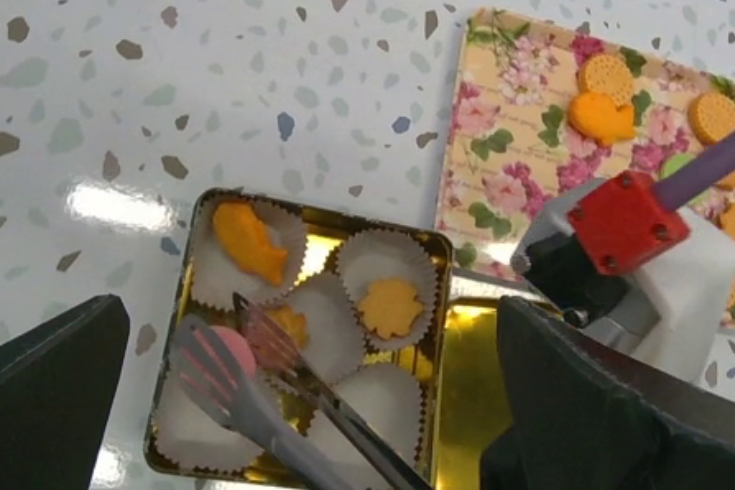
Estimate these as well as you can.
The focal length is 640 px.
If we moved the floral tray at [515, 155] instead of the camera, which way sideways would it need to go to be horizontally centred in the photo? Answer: Left
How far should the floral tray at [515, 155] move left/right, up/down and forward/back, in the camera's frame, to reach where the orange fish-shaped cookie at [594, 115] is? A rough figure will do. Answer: Right 64 mm; up 32 mm; forward 5 mm
